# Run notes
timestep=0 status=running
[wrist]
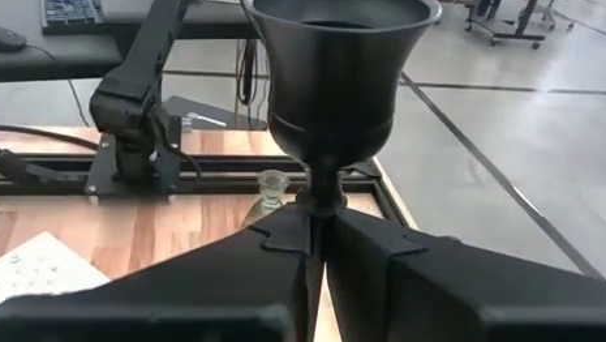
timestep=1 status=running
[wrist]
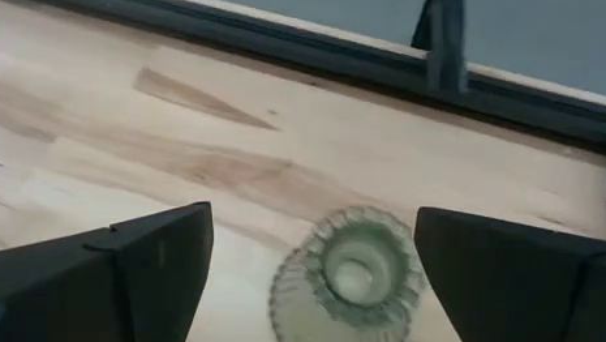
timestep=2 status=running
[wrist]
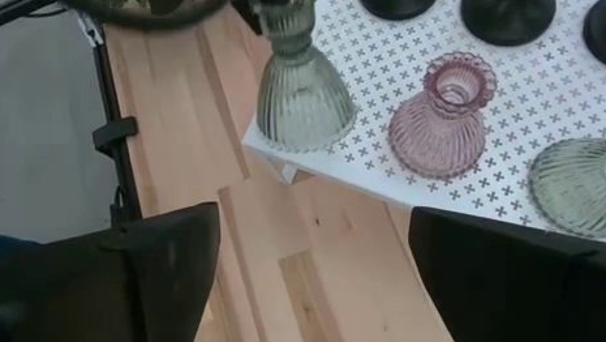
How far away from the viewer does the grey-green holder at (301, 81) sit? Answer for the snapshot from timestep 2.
About 0.25 meters from the camera.

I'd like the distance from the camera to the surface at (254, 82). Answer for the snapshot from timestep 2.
The surface at (254, 82) sits about 0.53 meters away.

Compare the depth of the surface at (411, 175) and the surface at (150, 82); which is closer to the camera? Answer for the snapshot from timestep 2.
That would be the surface at (411, 175).

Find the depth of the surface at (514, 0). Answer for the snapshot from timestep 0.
About 5.10 meters.

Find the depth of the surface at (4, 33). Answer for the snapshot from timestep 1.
Roughly 0.29 meters from the viewpoint.

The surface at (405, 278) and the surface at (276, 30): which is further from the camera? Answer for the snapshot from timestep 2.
It would be the surface at (405, 278).

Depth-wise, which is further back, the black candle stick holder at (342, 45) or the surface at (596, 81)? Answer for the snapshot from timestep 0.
Looks like the surface at (596, 81).

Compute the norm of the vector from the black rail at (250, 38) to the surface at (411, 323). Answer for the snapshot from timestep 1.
Estimated: 0.20 meters.

